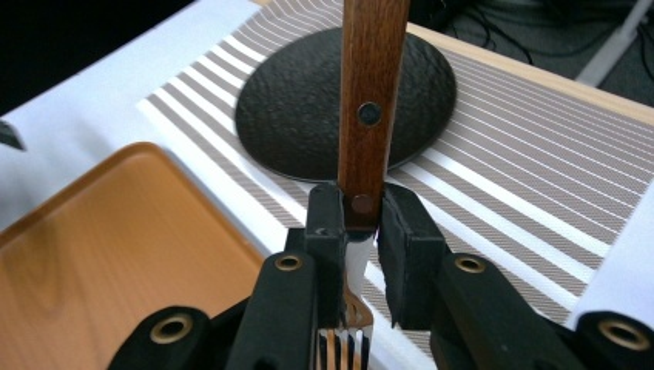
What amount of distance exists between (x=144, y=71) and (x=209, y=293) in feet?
1.084

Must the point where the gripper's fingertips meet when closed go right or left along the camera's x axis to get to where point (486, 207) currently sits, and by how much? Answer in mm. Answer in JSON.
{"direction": "right", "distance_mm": 113}

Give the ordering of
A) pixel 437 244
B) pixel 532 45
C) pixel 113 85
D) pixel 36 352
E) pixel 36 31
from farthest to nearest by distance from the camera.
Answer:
pixel 532 45, pixel 36 31, pixel 113 85, pixel 36 352, pixel 437 244

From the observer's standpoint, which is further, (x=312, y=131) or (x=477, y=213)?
(x=312, y=131)

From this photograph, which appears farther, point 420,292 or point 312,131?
point 312,131

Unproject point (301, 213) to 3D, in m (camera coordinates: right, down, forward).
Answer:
(-0.021, 0.024, 0.278)

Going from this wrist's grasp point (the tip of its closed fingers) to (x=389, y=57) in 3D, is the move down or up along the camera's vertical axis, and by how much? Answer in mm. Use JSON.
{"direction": "up", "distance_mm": 35}

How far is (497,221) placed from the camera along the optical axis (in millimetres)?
246

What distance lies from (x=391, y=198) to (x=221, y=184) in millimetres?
245

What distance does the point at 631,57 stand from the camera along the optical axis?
4.066ft

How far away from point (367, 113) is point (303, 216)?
7.87 inches

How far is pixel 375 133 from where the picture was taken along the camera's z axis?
85 millimetres

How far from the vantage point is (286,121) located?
1.070 feet

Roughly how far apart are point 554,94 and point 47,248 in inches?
19.06

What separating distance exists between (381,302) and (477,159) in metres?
0.143

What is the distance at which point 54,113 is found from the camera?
0.419m

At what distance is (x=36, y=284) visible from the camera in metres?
0.280

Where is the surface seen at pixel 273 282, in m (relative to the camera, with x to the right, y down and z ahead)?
(-0.010, 0.019, 0.063)

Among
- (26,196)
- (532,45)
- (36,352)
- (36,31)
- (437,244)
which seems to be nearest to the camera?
(437,244)

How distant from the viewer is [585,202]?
0.243m

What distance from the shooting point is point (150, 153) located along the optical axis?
34.1 centimetres

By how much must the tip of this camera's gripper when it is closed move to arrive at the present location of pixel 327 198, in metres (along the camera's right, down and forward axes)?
(-0.008, -0.003, -0.021)

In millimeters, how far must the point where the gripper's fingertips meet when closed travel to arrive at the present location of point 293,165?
176

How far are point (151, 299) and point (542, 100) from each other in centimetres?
37.3

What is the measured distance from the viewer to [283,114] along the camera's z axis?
33.1 centimetres

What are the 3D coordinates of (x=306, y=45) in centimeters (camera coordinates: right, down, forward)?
(-2.3, -15.5, 37.3)

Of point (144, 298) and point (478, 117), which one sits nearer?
point (144, 298)
